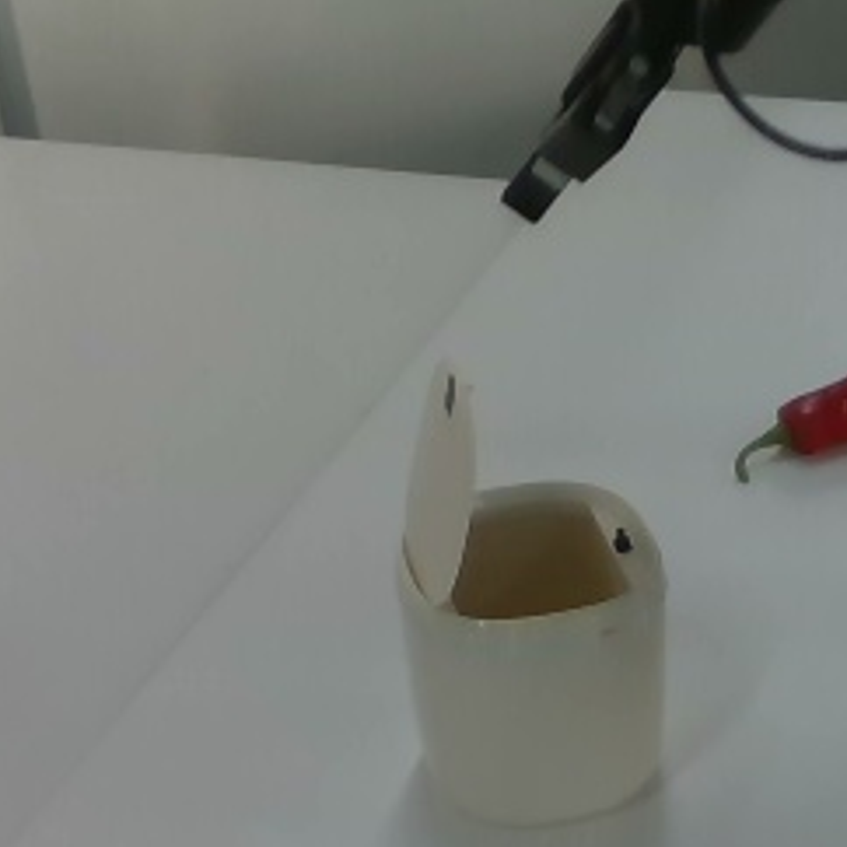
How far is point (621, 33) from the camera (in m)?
0.94
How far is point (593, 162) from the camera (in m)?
0.95
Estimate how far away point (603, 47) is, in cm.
93.9
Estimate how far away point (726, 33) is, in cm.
91.1
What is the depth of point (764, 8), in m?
0.91
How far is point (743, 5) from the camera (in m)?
0.90
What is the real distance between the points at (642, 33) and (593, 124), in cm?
4.3
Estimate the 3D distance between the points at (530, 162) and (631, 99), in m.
0.08
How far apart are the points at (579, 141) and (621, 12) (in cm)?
6.8
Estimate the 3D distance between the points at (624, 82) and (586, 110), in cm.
2.3
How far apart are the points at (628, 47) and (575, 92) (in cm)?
4.8
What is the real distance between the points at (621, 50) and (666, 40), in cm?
2.0
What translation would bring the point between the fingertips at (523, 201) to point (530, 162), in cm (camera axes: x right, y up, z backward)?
0.3, 1.3, 2.2
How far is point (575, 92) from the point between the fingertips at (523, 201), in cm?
7.4
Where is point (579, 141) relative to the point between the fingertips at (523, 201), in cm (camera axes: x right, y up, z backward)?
2.4, 0.9, 8.1
